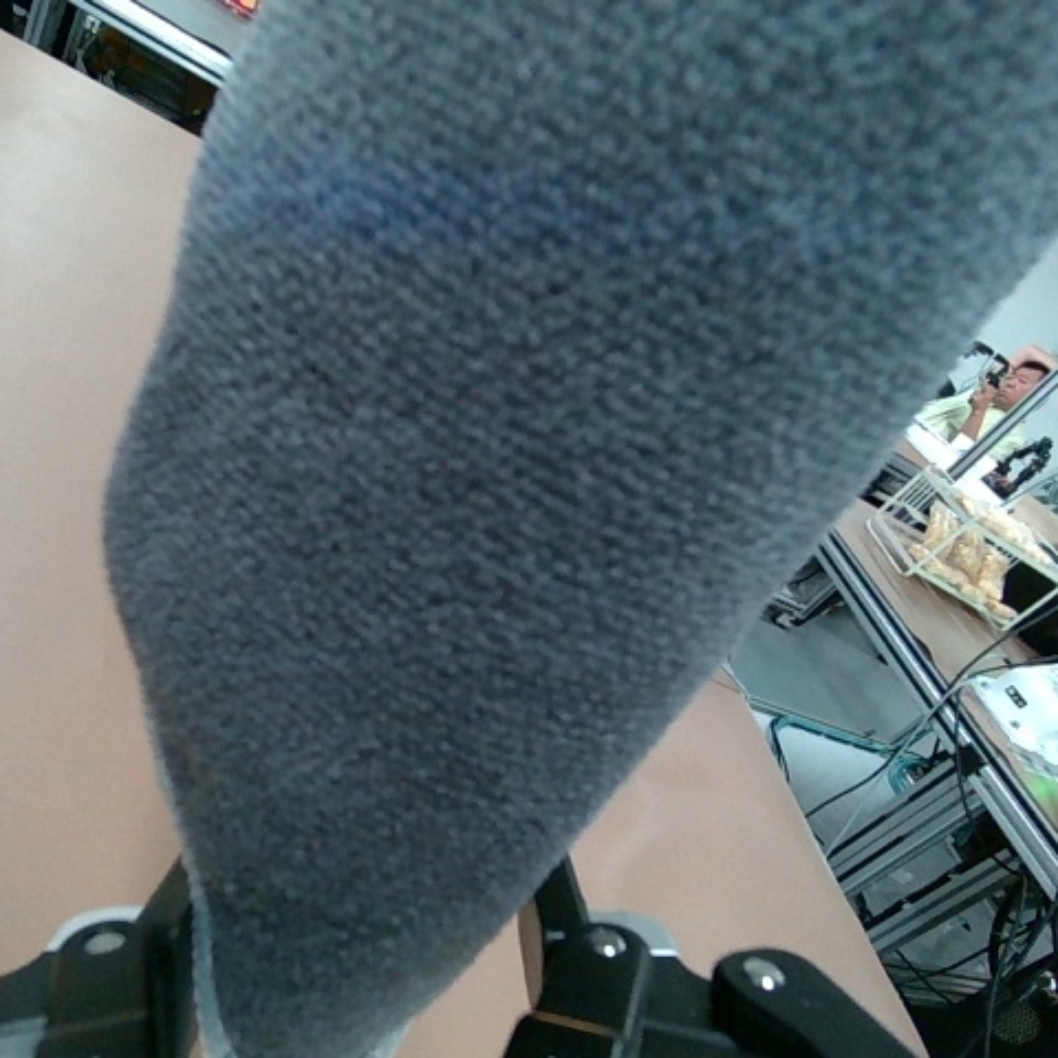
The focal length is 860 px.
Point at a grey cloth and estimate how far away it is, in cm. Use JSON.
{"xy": [538, 488], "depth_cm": 8.5}
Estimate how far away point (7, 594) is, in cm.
52.7
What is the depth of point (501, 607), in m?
0.090
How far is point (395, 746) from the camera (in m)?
0.099
